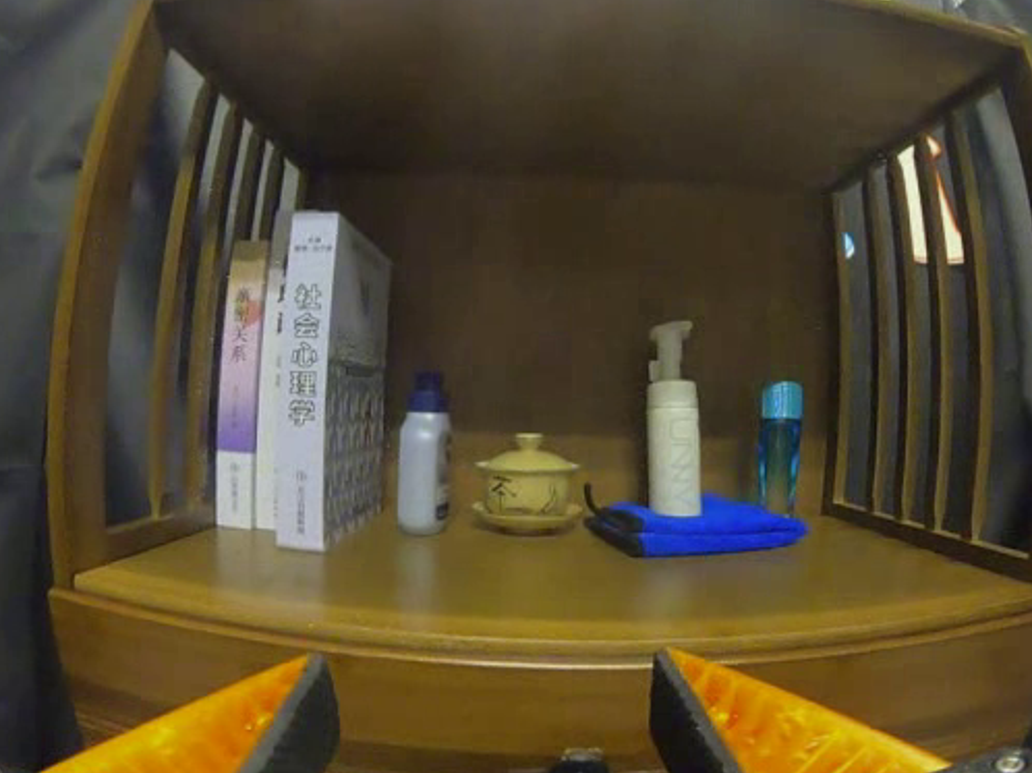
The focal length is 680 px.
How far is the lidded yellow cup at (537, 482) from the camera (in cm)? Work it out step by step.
Physical size ≈ 8.1 cm
Edges: (481, 482), (585, 482)
Apparent size = 585 - 481 = 104 px
Distance = focal length × physical size / apparent size = 680 × 8.1 / 104 = 53.0 cm
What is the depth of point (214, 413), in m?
0.466
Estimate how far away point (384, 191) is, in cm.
65.5
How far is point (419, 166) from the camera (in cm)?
62.7
